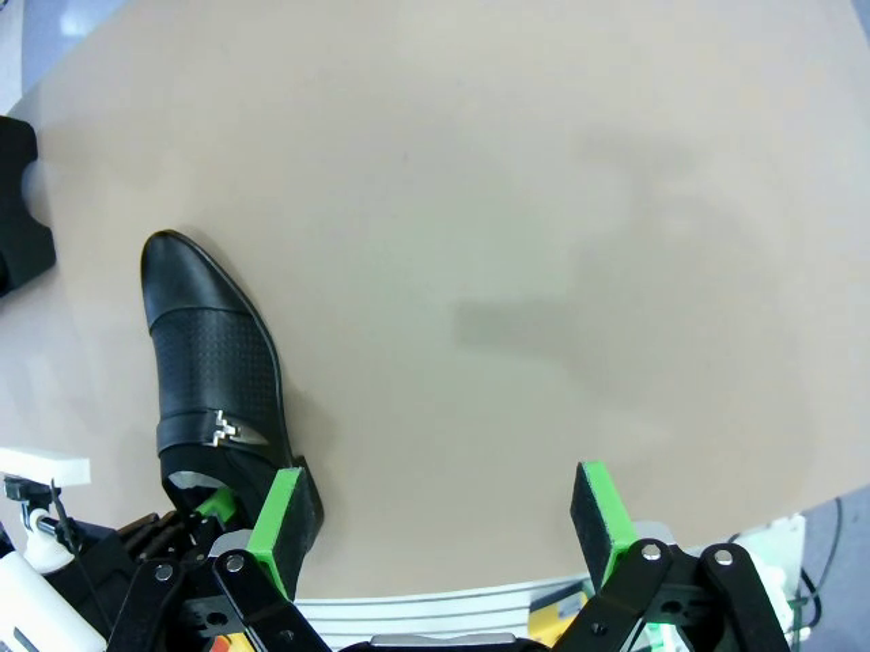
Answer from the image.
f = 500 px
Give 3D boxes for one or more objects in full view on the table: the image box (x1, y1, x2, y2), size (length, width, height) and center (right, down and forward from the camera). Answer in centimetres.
1. black leather shoe: [141, 231, 304, 527]; [20.8, 8.5, 9.1]; [-16.4, 3.0, 32.5] cm

